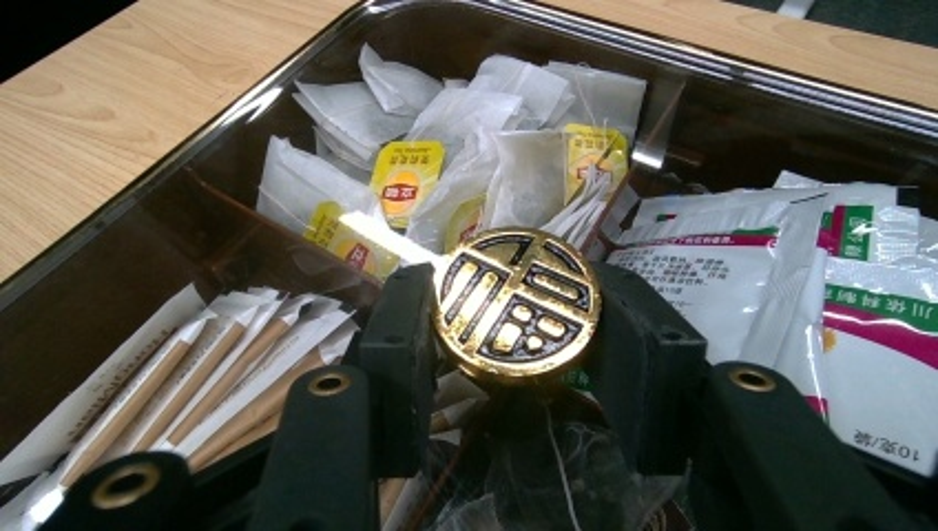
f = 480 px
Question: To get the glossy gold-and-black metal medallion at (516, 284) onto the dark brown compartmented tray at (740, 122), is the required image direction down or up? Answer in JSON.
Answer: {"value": "up"}

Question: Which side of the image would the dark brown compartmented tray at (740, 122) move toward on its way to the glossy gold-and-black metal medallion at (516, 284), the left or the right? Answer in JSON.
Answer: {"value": "left"}

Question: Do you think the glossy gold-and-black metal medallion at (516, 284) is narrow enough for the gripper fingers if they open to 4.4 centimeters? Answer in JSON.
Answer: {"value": true}

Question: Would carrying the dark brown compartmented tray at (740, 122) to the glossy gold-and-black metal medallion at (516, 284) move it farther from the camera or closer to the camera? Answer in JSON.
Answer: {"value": "closer"}

